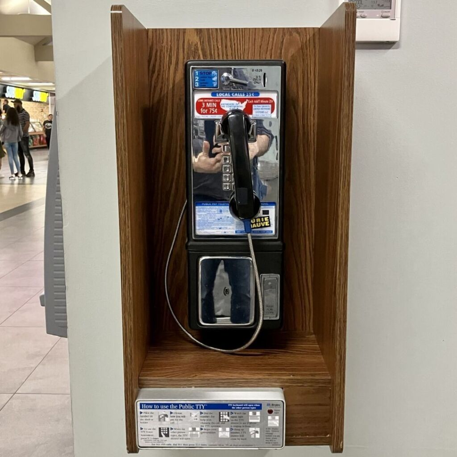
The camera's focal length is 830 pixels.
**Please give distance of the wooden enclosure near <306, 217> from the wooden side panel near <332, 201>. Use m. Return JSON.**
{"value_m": 0.20}

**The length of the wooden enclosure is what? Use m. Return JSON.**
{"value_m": 0.82}

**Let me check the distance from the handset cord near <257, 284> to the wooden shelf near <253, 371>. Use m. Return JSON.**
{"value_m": 0.17}

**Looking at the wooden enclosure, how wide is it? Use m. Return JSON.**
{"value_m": 0.45}

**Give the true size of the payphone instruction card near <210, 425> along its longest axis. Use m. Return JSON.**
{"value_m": 0.27}

